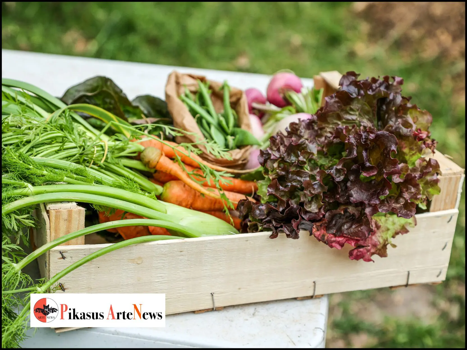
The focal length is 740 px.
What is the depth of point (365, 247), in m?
0.82
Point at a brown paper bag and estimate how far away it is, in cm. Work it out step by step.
Location: (218, 106)
Edges: (169, 75), (247, 161)
Apparent span = sqrt((247 - 169)^2 + (161 - 75)^2) = 116 px
Physical span ≈ 15.3 cm
Depth = focal length * physical span / apparent span = 740 * 15.3 / 116 = 97.6 cm
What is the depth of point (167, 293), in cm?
81.5
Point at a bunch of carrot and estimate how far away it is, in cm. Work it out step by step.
Location: (184, 186)
Edges: (100, 213), (257, 186)
Apparent span = sqrt((257 - 100)^2 + (213 - 186)^2) = 159 px
Physical span ≈ 18.8 cm
Depth = focal length * physical span / apparent span = 740 * 18.8 / 159 = 87.5 cm
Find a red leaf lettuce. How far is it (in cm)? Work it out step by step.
Location: (348, 170)
Edges: (249, 231), (428, 114)
Apparent span = sqrt((428 - 249)^2 + (231 - 114)^2) = 214 px
Physical span ≈ 24.0 cm
Depth = focal length * physical span / apparent span = 740 * 24.0 / 214 = 83.0 cm
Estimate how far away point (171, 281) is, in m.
0.81
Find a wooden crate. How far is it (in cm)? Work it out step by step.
Location: (253, 260)
Edges: (40, 270), (449, 250)
Apparent span = sqrt((449 - 40)^2 + (270 - 250)^2) = 409 px
Physical span ≈ 45.9 cm
Depth = focal length * physical span / apparent span = 740 * 45.9 / 409 = 83.0 cm
